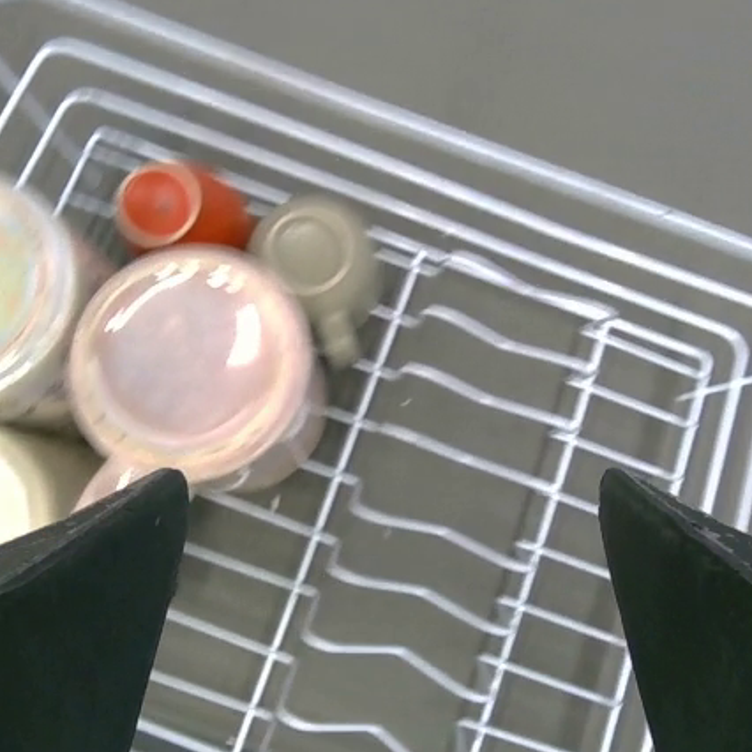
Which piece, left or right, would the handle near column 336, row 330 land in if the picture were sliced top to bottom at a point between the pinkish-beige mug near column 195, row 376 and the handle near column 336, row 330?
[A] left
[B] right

[B] right

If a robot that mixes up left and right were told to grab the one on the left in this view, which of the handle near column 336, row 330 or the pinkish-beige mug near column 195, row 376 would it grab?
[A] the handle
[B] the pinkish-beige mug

[A] the handle

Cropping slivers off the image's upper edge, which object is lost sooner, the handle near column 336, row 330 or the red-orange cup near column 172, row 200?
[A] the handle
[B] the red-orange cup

[B] the red-orange cup

